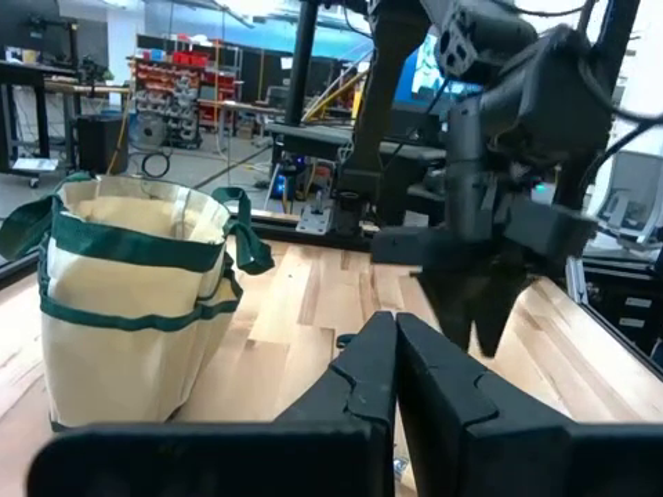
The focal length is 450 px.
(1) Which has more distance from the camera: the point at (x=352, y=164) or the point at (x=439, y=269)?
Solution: The point at (x=352, y=164).
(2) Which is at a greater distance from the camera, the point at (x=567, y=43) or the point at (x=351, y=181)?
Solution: The point at (x=351, y=181).
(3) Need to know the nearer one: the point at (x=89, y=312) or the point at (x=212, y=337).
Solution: The point at (x=89, y=312).
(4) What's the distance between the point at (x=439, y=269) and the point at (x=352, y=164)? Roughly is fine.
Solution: 42 centimeters.
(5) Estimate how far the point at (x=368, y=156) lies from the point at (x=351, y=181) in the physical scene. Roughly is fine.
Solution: 6 centimeters.
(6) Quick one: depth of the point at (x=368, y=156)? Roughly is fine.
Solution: 71 centimeters.
